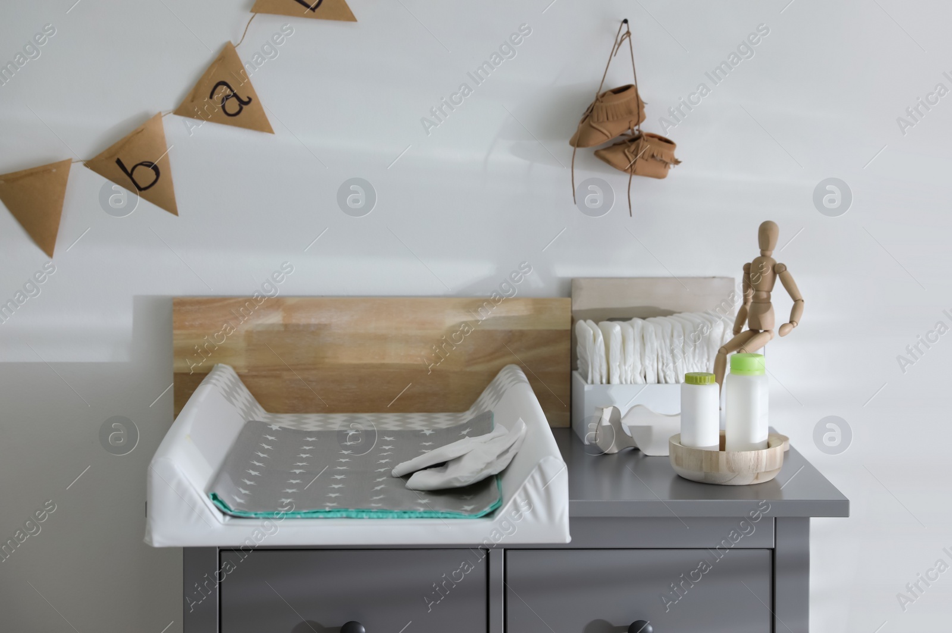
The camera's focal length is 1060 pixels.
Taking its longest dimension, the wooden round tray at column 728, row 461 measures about 0.15 m.
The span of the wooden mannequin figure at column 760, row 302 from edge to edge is 0.09 m.
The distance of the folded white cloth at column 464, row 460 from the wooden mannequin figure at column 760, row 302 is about 0.49 m.
